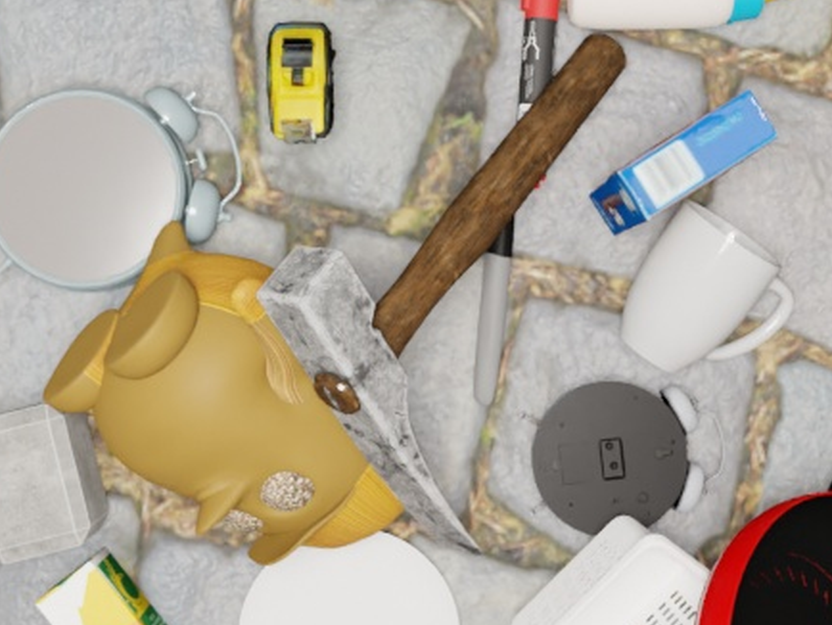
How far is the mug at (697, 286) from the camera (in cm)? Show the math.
Opposite edges: (748, 236), (659, 370)
Actual size across the line of sight: about 9.8 cm
Size in pixels = sqrt((748 - 659)^2 + (370 - 236)^2) = 161 px
Focal length: about 1760 px
Depth = focal length * actual size / size in pixels = 1760 * 9.8 / 161 = 107.1 cm
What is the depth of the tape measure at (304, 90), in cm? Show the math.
Opposite edges: (300, 21), (300, 143)
Actual size across the line of sight: about 7.3 cm
Size in pixels = 143 - 21 = 122 px
Depth = focal length * actual size / size in pixels = 1760 * 7.3 / 122 = 105.3 cm
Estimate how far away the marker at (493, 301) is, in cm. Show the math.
Opposite edges: (499, 234), (486, 409)
Actual size across the line of sight: about 10.8 cm
Size in pixels = sqrt((499 - 486)^2 + (409 - 234)^2) = 175 px
Depth = focal length * actual size / size in pixels = 1760 * 10.8 / 175 = 108.6 cm
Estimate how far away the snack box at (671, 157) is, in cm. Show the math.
Opposite edges: (600, 217), (763, 113)
Actual size across the line of sight: about 11.2 cm
Size in pixels = sqrt((763 - 600)^2 + (217 - 113)^2) = 193 px
Depth = focal length * actual size / size in pixels = 1760 * 11.2 / 193 = 102.1 cm
